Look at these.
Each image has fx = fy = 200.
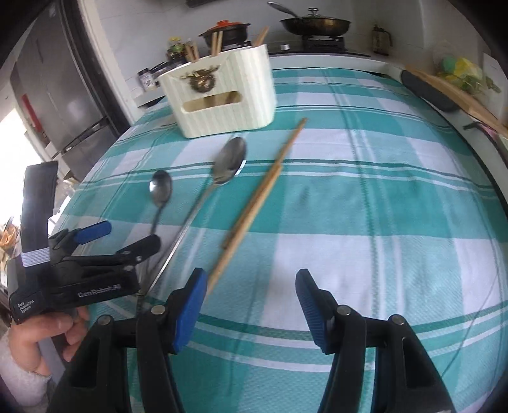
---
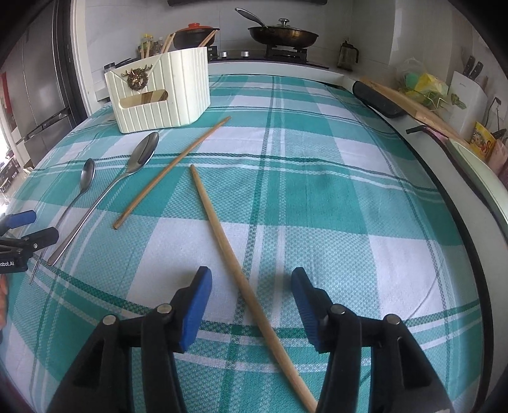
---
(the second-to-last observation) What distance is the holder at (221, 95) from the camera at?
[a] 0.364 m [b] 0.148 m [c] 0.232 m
c

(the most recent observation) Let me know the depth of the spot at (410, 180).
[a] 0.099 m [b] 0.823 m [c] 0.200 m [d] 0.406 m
c

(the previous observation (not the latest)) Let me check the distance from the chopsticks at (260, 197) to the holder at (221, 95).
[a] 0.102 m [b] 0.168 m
b

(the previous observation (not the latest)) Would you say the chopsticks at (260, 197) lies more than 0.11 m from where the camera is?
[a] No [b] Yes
b

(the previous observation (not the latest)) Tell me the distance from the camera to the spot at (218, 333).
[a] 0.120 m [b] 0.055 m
a

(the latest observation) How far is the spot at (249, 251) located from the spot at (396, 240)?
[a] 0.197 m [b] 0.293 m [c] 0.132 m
c

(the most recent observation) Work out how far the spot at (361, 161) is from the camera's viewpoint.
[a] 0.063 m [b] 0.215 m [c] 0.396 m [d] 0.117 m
b

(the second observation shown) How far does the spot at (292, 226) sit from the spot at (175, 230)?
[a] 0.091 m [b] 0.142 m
a

